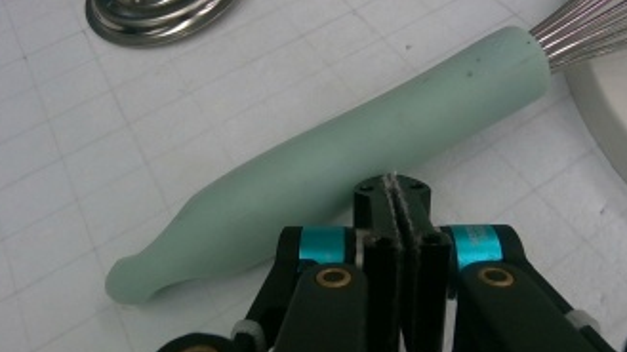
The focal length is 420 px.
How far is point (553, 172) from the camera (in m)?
0.126
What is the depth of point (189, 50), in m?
0.160
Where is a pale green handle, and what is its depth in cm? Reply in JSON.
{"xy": [286, 191], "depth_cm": 10.8}
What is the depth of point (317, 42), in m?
0.158
